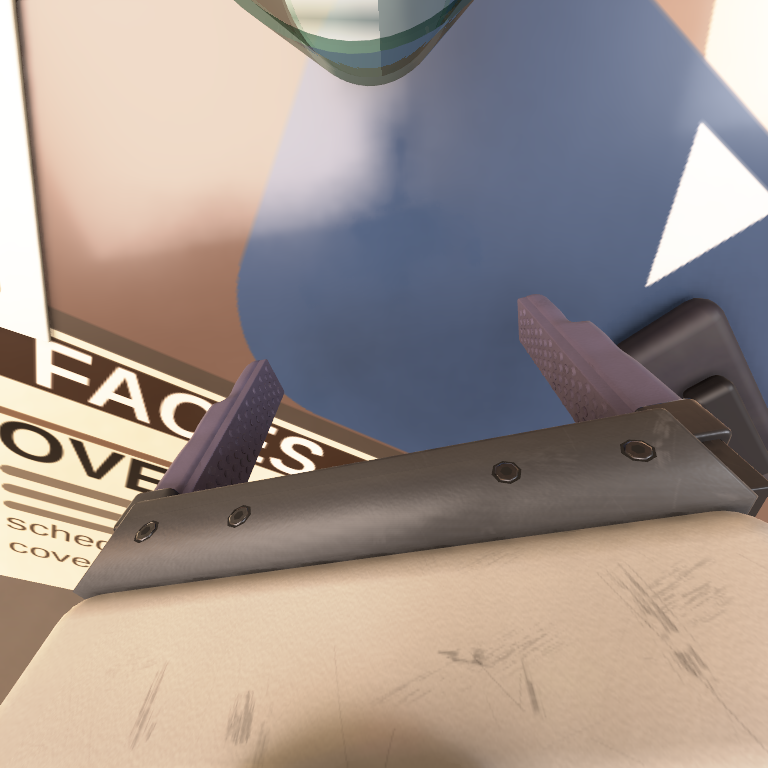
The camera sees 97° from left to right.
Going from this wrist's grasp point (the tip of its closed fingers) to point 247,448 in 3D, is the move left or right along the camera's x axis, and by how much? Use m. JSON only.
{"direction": "left", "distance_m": 0.053}

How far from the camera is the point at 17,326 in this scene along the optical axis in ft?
0.65

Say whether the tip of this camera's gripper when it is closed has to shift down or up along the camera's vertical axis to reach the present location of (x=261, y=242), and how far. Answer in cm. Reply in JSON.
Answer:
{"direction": "up", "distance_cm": 5.8}

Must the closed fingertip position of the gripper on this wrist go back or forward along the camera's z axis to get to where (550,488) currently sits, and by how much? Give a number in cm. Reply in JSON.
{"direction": "back", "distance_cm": 9.9}

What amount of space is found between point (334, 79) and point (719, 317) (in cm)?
21.8

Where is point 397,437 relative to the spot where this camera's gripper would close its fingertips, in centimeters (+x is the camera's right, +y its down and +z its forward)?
(0.7, 5.6, 10.3)

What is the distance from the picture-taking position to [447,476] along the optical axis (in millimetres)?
60

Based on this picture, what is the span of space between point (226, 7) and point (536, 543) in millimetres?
199

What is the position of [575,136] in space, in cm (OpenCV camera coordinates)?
(8.4, -10.9, 15.0)

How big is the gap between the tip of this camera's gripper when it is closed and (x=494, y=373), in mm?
99

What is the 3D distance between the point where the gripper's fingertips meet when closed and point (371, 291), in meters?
0.05

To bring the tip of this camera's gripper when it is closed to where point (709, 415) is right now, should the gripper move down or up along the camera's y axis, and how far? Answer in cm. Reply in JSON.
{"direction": "down", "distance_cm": 2.2}

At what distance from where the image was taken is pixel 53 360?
8.51 inches

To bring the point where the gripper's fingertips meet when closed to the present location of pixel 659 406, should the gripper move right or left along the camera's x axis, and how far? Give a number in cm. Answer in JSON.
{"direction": "right", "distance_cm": 5.7}

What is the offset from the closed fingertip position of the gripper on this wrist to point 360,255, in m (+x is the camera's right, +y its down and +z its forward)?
(-0.015, -0.052, 0.027)

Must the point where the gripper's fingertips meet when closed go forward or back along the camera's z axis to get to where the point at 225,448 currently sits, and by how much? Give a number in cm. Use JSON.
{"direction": "back", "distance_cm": 4.0}

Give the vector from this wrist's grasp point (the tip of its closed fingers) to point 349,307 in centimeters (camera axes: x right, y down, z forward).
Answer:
(-2.3, -2.9, 4.4)

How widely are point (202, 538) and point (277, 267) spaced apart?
0.15 metres

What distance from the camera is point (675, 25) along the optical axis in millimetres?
130

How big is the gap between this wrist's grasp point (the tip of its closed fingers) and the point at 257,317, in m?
0.09
